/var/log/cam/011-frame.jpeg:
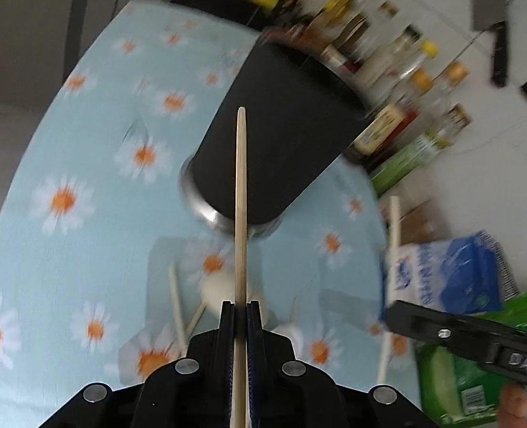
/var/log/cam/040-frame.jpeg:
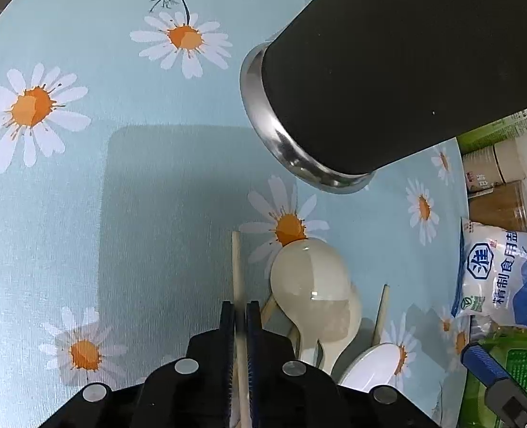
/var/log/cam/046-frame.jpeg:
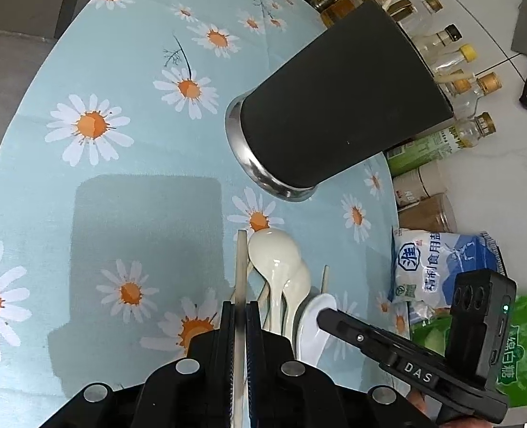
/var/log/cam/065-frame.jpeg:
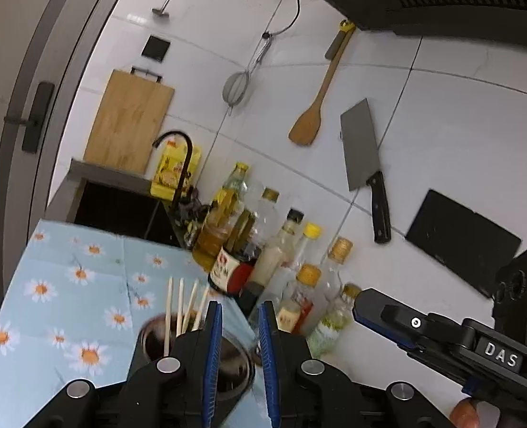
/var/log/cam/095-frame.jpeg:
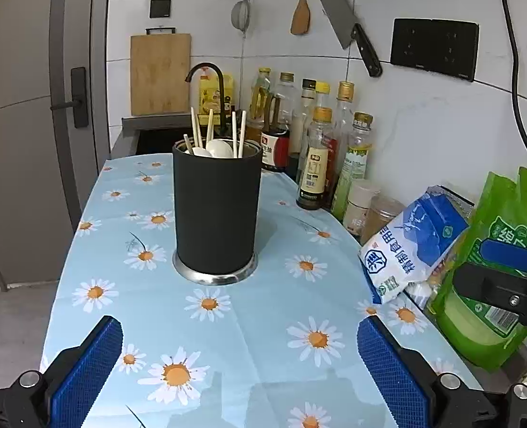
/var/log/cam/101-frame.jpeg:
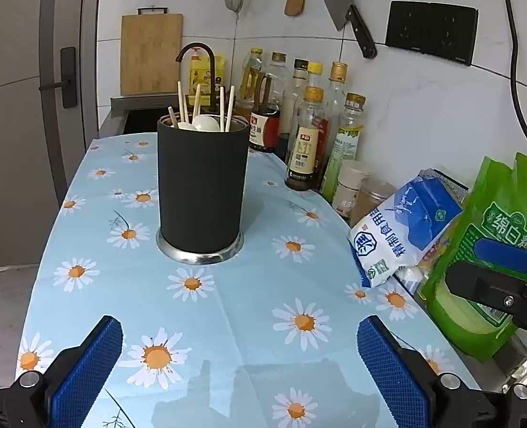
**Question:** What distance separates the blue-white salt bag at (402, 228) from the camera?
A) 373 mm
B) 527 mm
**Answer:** A) 373 mm

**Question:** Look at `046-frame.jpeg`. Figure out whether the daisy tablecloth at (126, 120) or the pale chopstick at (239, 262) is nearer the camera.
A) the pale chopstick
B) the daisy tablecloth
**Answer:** A) the pale chopstick

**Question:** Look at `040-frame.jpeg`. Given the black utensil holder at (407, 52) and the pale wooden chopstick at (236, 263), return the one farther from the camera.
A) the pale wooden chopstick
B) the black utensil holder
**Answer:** A) the pale wooden chopstick

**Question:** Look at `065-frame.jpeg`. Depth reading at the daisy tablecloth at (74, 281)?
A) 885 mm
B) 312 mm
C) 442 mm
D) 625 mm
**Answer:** C) 442 mm

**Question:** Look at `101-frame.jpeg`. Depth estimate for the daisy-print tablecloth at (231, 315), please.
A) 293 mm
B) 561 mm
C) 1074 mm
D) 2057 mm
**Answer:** A) 293 mm

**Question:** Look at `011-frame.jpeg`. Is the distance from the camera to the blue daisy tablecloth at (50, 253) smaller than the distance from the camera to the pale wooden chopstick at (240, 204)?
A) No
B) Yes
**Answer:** A) No

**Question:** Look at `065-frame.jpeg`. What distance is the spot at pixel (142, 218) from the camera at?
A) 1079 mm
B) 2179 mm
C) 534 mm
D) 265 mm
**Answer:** A) 1079 mm

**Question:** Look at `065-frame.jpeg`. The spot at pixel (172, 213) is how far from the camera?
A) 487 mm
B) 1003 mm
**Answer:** B) 1003 mm

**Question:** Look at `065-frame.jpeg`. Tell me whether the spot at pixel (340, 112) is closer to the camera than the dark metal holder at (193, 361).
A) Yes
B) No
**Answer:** B) No

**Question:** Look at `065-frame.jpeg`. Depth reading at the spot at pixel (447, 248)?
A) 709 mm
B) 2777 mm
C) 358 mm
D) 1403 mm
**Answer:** C) 358 mm

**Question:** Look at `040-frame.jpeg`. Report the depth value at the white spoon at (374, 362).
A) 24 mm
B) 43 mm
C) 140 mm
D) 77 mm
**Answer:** C) 140 mm

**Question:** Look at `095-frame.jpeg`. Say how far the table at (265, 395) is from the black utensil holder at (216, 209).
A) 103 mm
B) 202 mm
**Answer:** B) 202 mm

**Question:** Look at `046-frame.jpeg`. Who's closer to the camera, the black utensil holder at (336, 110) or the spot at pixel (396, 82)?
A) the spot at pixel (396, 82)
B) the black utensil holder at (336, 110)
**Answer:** A) the spot at pixel (396, 82)

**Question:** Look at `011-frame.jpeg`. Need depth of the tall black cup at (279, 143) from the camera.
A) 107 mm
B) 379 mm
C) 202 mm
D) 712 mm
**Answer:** C) 202 mm

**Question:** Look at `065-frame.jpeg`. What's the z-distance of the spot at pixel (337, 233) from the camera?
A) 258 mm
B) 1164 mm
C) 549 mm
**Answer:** C) 549 mm

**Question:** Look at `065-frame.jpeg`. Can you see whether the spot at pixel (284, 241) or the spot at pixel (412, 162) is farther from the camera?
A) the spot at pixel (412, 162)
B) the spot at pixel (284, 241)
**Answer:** B) the spot at pixel (284, 241)

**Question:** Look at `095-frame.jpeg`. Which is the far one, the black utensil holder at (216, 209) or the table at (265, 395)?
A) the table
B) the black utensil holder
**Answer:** B) the black utensil holder

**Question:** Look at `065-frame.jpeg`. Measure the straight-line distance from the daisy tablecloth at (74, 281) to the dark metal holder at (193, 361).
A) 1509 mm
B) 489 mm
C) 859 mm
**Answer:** B) 489 mm

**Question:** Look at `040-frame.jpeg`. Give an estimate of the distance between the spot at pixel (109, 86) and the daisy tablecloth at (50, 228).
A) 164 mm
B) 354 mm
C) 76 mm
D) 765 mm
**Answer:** C) 76 mm

